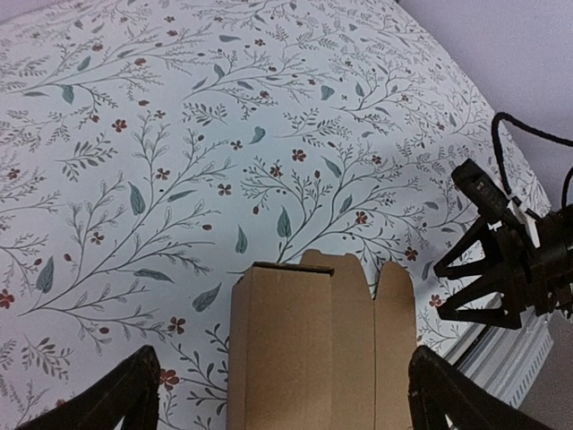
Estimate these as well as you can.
Prompt: is the box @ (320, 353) on the gripper's right side
Return a boolean.
Response: True

Prompt: How far does the hand need to go straight ahead to be even with the box?
Response: 0.048 m.

